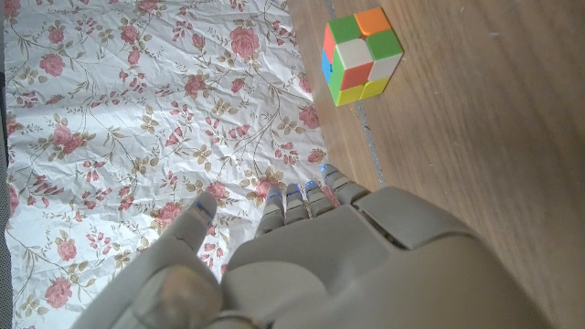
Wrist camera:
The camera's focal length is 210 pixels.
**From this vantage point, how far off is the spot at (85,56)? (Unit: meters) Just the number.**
0.577

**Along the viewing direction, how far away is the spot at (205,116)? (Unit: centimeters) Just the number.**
53.4

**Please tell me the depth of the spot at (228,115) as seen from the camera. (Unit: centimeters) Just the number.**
53.3

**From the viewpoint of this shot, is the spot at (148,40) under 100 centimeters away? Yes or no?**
yes

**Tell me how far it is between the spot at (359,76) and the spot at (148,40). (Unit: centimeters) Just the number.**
65.9

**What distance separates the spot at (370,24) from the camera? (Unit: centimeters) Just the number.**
17.2

